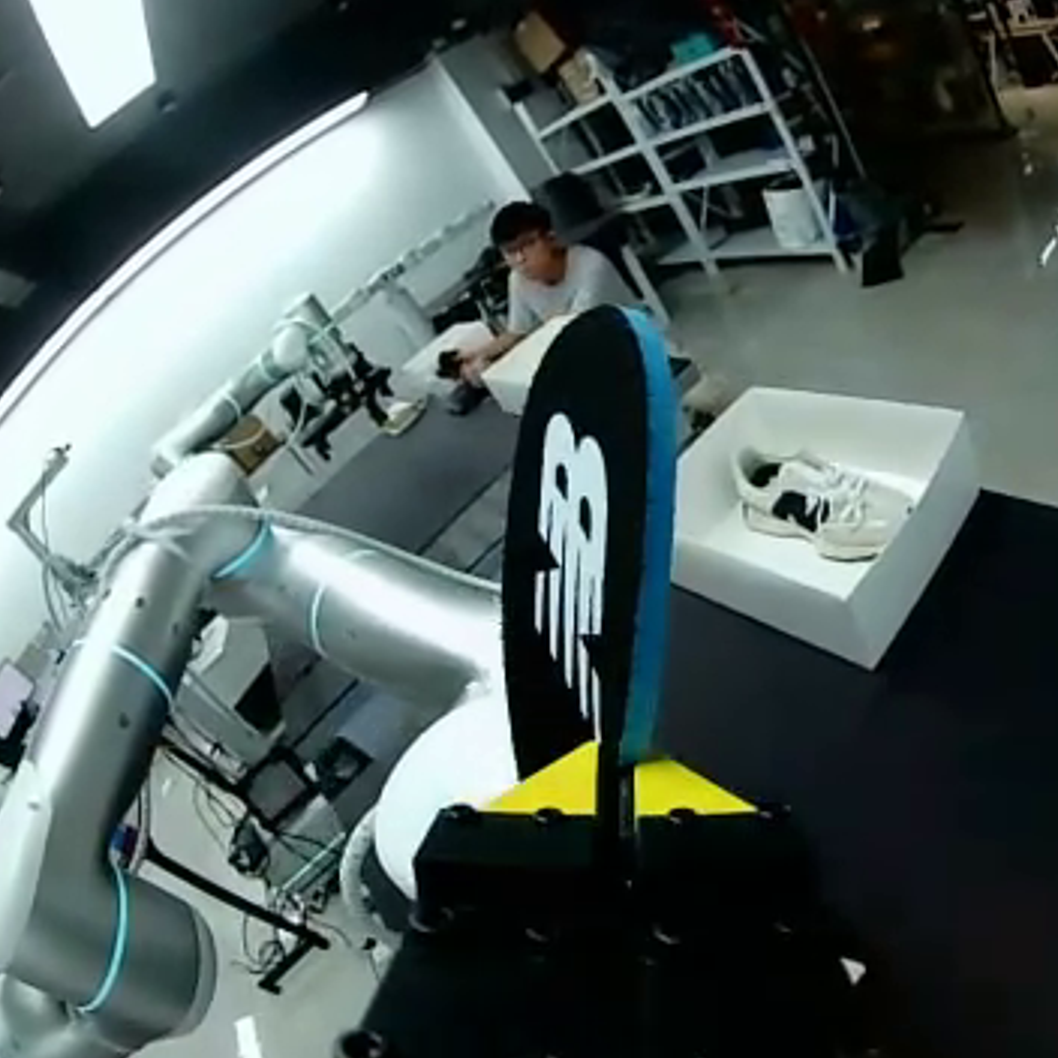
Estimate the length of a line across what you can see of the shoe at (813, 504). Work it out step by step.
Physical size ≈ 10.7 cm
Edges: (802, 536), (830, 463)
Size in pixels = sqrt((830 - 802)^2 + (536 - 463)^2) = 78 px
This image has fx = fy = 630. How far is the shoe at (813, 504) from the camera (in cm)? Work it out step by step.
Distance = focal length * physical size / size in pixels = 630 * 10.7 / 78 = 86.4 cm
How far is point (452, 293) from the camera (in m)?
4.226
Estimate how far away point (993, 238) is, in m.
2.798
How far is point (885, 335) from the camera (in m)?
2.644
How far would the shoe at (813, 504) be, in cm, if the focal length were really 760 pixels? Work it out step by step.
Distance = focal length * physical size / size in pixels = 760 * 10.7 / 78 = 104.3 cm
